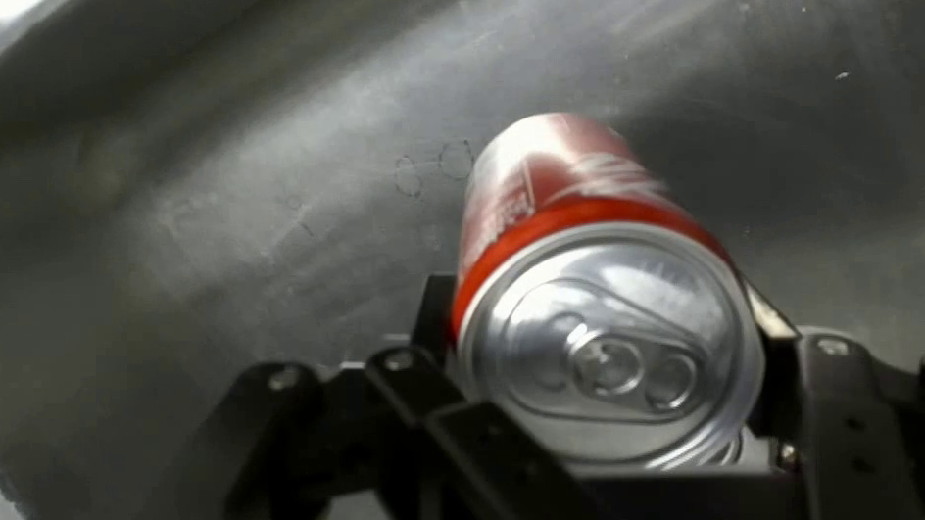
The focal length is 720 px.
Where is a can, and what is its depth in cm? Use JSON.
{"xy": [608, 345], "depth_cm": 13.5}
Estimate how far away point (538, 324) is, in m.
0.14
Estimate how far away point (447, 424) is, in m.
0.10
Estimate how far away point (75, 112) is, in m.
0.27
